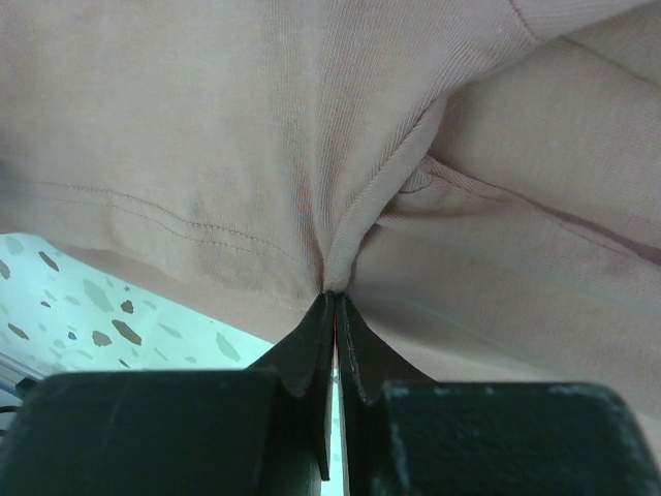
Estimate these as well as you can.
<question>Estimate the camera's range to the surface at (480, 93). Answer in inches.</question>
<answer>Estimated at 3.8 in.</answer>
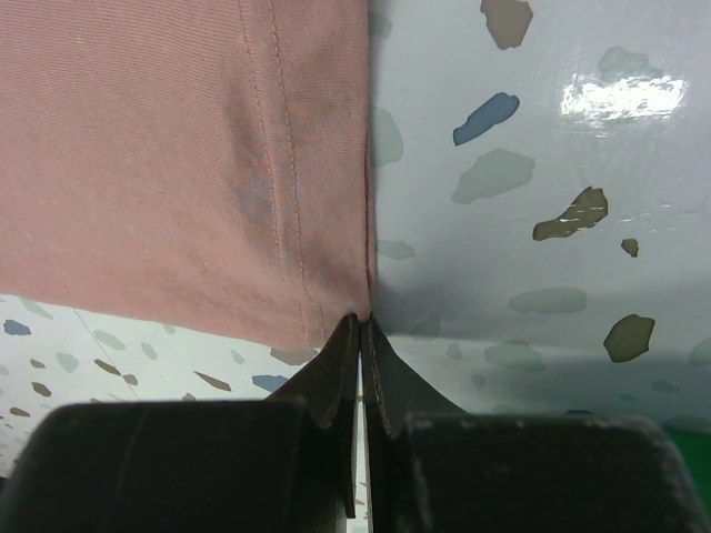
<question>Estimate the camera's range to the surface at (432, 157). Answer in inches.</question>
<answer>Estimated at 4.2 in.</answer>
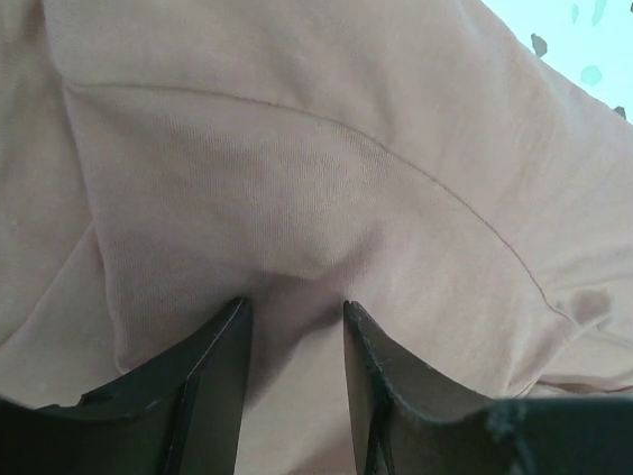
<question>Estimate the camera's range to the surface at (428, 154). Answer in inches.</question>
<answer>Estimated at 6.0 in.</answer>
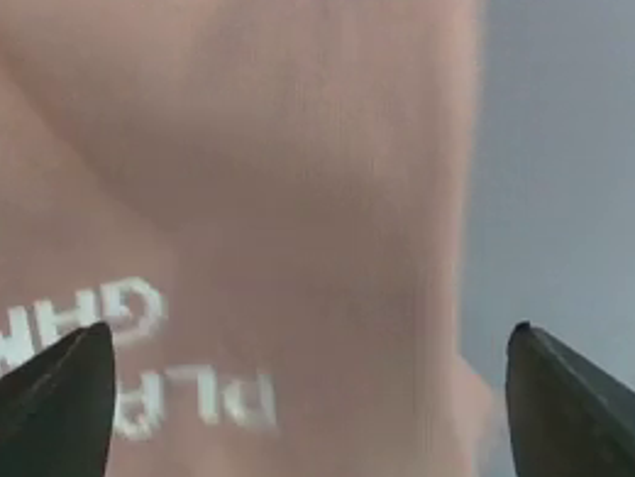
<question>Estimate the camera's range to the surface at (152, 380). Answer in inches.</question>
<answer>Estimated at 10.2 in.</answer>
